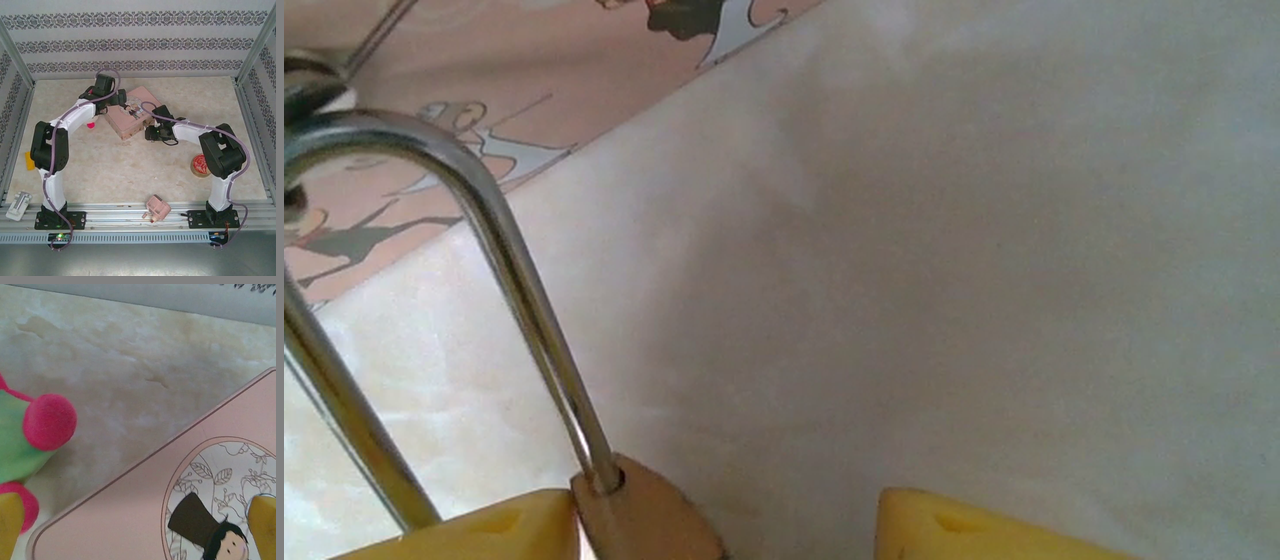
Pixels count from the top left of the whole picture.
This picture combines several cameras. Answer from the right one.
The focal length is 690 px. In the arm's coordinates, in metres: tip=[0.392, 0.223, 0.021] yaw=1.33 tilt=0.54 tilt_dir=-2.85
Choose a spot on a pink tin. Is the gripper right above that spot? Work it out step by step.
Pink tin: pixel (542, 23)
Where the gripper would land: (728, 523)
Gap right in the picture ≈ -0.010 m
Gap up in the picture ≈ 0.059 m
Picture right, in the arm's axes = (cos(yaw), sin(yaw)) = (cos(1.33), sin(1.33)) = (0.238, 0.971)
Picture up, in the arm's axes = (-sin(yaw), cos(yaw)) = (-0.971, 0.238)
Move = gap right × picture right + gap up × picture up = -0.010 × (0.238, 0.971) + 0.059 × (-0.971, 0.238) = (-0.060, 0.004) m
New position = tip + move = (0.392, 0.223) + (-0.060, 0.004) = (0.332, 0.227) m
Length of the move = √((-0.060)² + 0.004²) = 0.060 m
Lined up (within 0.02 m)? 0.060 ≥ 0.02, so no
